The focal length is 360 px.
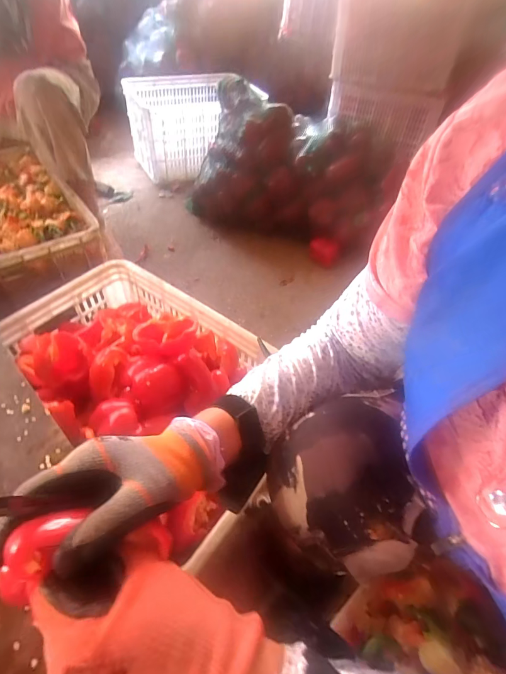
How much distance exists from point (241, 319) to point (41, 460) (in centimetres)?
69.3

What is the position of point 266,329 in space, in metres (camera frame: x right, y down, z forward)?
(0.038, -0.022, 1.009)

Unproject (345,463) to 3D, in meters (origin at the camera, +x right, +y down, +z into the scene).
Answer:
(0.072, 0.098, 0.276)

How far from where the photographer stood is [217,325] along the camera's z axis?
0.66 metres

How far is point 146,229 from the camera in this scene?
1284mm

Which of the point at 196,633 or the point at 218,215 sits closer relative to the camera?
the point at 196,633

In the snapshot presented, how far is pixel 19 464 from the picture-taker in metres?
0.41

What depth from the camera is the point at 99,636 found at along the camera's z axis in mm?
191

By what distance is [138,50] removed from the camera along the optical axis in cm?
160.2

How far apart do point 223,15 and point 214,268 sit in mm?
1386

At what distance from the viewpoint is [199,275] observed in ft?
3.83

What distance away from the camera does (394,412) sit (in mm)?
323

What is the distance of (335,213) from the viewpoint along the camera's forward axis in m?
1.15

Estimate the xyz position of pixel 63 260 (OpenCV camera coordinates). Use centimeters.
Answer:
(-43.4, -17.6, 82.0)

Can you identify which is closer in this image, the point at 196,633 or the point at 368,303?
the point at 196,633

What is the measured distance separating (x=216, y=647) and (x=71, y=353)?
472mm

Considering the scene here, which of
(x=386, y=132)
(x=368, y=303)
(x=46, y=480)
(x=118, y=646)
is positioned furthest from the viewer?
(x=386, y=132)

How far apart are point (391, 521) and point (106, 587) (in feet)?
0.66

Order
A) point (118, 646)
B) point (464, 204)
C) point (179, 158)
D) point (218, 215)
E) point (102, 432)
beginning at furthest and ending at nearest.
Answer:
point (179, 158)
point (218, 215)
point (102, 432)
point (464, 204)
point (118, 646)

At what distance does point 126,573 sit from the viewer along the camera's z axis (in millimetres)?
226

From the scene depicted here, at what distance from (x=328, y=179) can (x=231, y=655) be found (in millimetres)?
1258

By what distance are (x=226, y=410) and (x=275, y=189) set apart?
1.02 meters

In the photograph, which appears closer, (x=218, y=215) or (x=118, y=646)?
(x=118, y=646)
